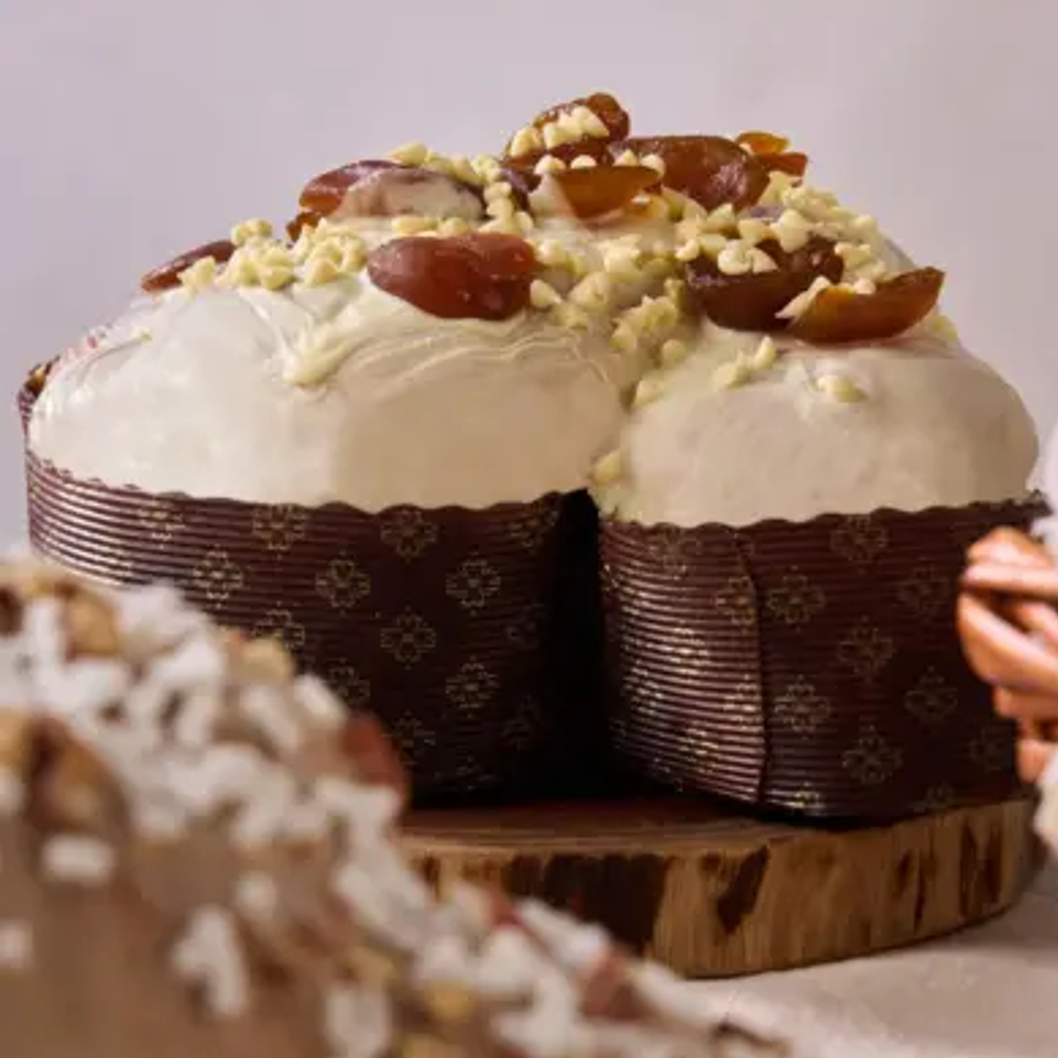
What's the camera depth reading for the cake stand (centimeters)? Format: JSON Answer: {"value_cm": 83.7}
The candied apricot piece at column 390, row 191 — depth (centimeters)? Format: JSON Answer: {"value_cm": 93.2}
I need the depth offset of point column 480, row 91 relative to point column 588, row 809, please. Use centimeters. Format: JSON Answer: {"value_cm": 35.1}
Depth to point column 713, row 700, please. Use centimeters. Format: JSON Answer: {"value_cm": 86.2}
